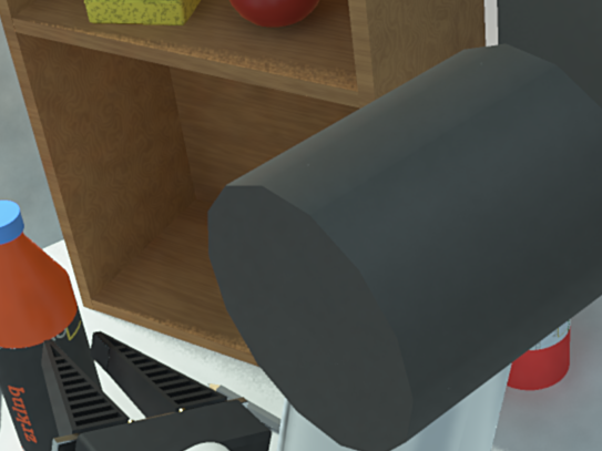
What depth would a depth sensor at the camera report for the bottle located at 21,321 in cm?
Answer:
Estimated at 83.4 cm.
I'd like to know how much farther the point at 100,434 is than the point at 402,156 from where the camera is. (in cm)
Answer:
Looks like 31.0 cm.
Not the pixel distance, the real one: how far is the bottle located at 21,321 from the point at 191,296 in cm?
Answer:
That's roughly 23.4 cm.
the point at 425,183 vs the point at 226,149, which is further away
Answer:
The point at 226,149.
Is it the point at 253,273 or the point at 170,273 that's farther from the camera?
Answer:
The point at 170,273 is more distant.
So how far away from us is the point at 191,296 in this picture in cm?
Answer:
Depth: 104.9 cm.
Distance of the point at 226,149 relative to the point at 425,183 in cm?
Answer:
Straight line: 70.9 cm.
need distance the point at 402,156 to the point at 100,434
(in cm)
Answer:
About 36.8 cm, straight-line.
